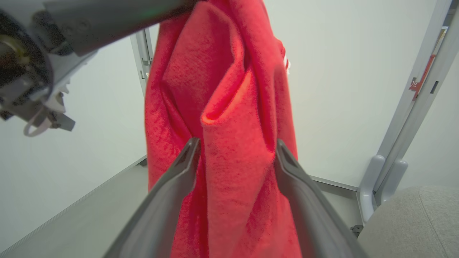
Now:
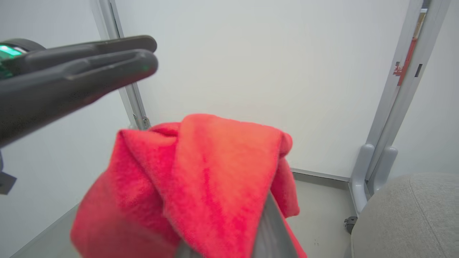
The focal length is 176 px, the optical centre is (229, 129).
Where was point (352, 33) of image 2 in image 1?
[371, 47]
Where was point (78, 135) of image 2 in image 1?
[100, 124]
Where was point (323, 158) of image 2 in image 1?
[333, 165]
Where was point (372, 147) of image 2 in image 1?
[383, 158]
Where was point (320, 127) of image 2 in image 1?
[332, 135]
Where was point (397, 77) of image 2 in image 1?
[413, 92]
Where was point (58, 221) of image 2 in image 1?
[74, 204]
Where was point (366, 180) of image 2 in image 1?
[374, 191]
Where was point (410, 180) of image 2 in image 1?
[419, 191]
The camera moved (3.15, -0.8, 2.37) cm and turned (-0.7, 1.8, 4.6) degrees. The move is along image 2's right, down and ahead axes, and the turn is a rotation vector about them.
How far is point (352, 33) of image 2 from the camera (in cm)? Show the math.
In image 1: (371, 47)
Lens distortion: too large to triangulate
Estimated depth ~ 47.2 cm
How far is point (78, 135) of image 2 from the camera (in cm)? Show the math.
In image 1: (100, 124)
Lens distortion: too large to triangulate
Estimated depth ~ 59.2 cm
